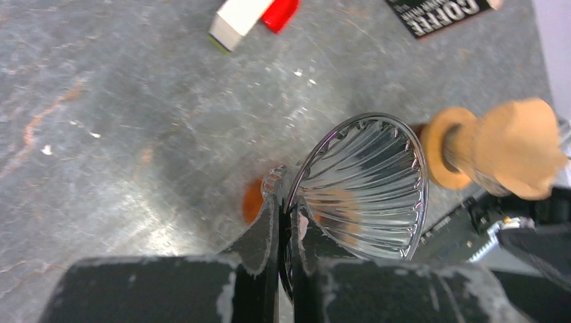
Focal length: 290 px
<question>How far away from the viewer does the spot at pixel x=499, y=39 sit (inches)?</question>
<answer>Around 23.4 inches.</answer>
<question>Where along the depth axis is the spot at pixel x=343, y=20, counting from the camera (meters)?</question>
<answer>Around 0.444 meters.</answer>
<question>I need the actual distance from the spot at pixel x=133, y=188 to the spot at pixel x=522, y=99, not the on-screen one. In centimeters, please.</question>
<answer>Looks like 77.8 centimeters.</answer>
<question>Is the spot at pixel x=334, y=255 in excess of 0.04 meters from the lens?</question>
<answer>yes</answer>
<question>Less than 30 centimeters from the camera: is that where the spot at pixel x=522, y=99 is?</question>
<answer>no</answer>
